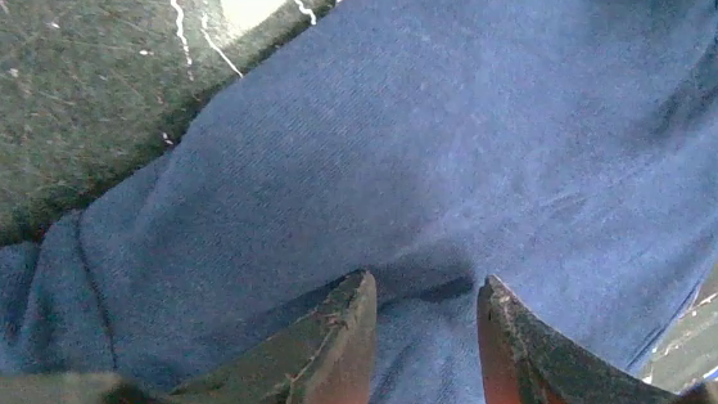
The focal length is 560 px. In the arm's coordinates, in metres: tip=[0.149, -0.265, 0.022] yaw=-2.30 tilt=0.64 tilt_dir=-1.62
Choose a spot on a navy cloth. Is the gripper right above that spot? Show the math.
Navy cloth: pixel (523, 125)
Going straight down, the gripper lands at: (420, 281)
Gap right in the picture ≈ 0.030 m
Gap up in the picture ≈ 0.038 m
Picture right, in the arm's axes = (cos(yaw), sin(yaw)) = (cos(-2.30), sin(-2.30)) = (-0.666, -0.746)
Picture up, in the arm's axes = (-sin(yaw), cos(yaw)) = (0.746, -0.666)
Move = gap right * picture right + gap up * picture up = 0.030 * (-0.666, -0.746) + 0.038 * (0.746, -0.666) = (0.008, -0.048) m
Target = tip + move = (0.149, -0.265) + (0.008, -0.048) = (0.157, -0.313) m
Distance to move = sqrt(0.008^2 + (-0.048)^2) = 0.049 m
Lined up (within 0.02 m)? 0.049 >= 0.02, so no
